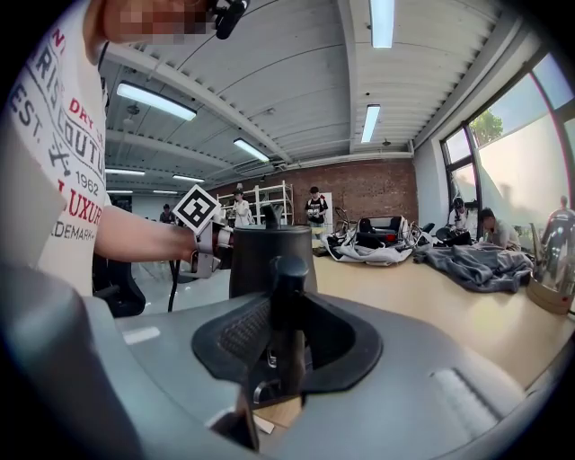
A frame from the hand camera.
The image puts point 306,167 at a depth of 4.0 m.
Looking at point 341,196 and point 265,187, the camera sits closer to point 341,196.
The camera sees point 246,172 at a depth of 4.2 m.
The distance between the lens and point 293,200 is 4.3 m.
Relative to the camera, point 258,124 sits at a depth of 2.3 m.
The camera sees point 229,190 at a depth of 4.6 m.
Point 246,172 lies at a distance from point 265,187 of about 0.8 m.
